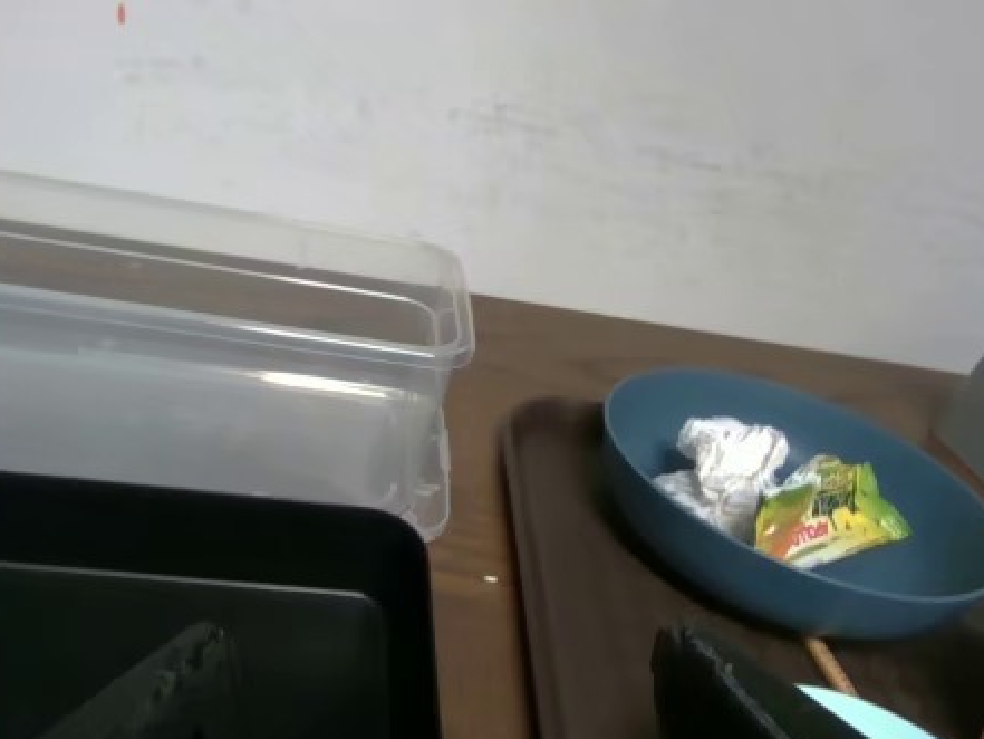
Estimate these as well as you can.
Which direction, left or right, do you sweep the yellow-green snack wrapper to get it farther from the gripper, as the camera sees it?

Right.

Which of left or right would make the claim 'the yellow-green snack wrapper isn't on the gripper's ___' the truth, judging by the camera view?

Left.

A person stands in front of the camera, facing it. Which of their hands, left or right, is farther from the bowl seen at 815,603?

Right.

